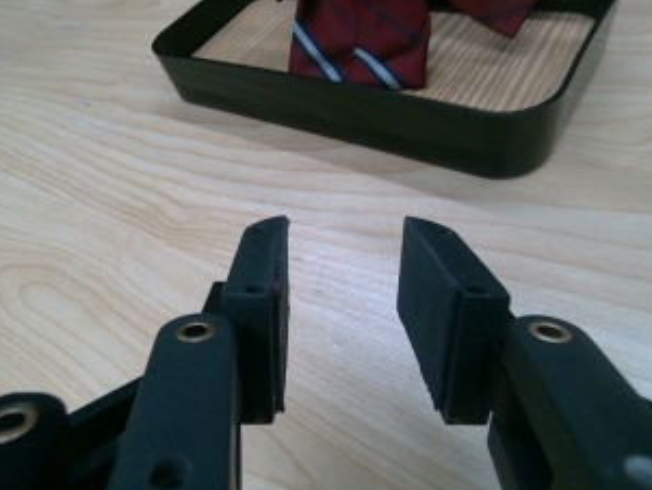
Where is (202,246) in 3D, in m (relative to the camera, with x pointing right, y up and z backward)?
(-0.049, 0.000, -0.186)

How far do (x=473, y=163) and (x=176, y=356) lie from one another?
136 mm

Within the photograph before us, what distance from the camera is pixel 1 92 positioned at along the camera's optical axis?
319 mm

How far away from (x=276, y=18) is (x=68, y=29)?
7.98 inches

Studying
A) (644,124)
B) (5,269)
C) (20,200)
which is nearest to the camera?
(644,124)

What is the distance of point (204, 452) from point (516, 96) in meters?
0.177

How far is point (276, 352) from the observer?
3.02 inches

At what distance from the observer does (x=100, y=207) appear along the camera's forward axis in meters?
0.215

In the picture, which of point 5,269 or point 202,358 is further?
point 5,269

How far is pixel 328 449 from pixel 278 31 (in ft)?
0.709

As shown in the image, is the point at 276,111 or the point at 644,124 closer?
the point at 644,124

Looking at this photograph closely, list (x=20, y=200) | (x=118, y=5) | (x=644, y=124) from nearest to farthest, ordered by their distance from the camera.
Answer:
(x=644, y=124) → (x=20, y=200) → (x=118, y=5)

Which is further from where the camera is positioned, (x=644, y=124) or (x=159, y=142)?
(x=159, y=142)

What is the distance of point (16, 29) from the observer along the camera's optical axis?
39.1cm

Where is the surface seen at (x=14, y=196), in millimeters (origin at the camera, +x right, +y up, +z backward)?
(-162, 25, -237)

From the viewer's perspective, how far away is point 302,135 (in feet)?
0.698

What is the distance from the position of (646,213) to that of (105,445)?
163mm

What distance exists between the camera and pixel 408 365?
14.0 cm

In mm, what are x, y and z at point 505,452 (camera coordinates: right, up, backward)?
(26, -30, -70)

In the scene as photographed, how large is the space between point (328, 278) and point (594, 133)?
4.40 inches

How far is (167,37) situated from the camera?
9.66 inches

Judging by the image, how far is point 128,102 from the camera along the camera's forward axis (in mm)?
267

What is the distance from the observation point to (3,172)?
254mm
